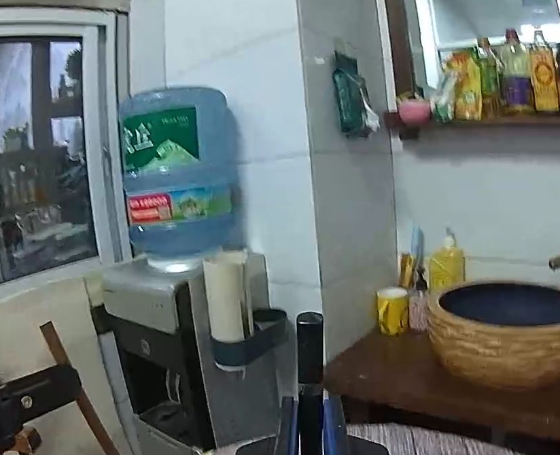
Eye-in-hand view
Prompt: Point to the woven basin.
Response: column 510, row 333

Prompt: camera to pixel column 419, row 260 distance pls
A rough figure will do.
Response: about 45in

